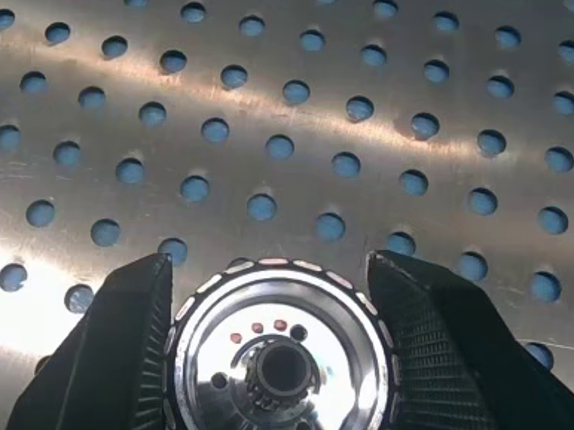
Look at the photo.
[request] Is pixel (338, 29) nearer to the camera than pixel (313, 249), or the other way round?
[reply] pixel (313, 249)
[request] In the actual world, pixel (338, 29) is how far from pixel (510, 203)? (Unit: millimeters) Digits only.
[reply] 70
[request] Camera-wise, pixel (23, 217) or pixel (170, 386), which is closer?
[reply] pixel (170, 386)
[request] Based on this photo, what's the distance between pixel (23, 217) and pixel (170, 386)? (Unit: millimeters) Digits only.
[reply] 78
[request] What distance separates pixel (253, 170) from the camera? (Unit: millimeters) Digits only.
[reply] 161
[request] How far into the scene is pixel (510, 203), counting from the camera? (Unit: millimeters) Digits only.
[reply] 168
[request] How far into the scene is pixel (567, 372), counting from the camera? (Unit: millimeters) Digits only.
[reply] 152
